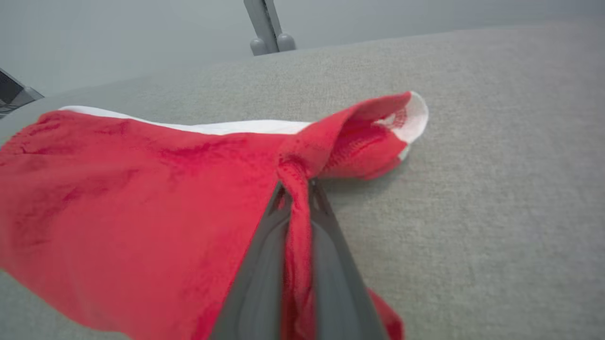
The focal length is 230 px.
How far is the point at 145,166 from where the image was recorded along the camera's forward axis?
6.24 inches

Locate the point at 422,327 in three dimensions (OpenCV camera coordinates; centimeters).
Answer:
(5.3, 6.9, 9.5)

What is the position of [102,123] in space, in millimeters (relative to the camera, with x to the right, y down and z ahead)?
(-159, -35, 181)

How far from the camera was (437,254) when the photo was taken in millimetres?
108

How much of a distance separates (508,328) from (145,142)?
0.752ft

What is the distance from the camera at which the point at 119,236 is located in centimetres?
13.4

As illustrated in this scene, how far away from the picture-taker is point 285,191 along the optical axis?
3.81 inches

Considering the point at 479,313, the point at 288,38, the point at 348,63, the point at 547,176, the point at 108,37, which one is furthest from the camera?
the point at 108,37

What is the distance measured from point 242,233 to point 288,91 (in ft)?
0.45

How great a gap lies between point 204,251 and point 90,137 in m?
0.15

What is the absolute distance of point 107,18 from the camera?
0.54 metres

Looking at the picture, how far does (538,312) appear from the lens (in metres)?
0.09

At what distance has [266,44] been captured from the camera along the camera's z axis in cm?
55.0

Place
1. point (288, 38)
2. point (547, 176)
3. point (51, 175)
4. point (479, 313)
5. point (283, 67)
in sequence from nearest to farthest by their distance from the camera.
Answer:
point (479, 313)
point (547, 176)
point (51, 175)
point (283, 67)
point (288, 38)

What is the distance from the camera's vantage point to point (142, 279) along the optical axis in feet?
0.39

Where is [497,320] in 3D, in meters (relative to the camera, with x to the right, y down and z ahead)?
(0.083, 0.064, 0.091)

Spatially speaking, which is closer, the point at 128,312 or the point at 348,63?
the point at 128,312

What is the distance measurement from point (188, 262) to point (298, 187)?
0.244 feet

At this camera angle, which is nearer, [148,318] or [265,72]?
[148,318]

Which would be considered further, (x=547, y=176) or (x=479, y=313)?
(x=547, y=176)

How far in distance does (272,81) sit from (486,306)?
0.22 m

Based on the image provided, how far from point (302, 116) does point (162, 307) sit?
148 mm

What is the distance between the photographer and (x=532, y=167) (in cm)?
12.2
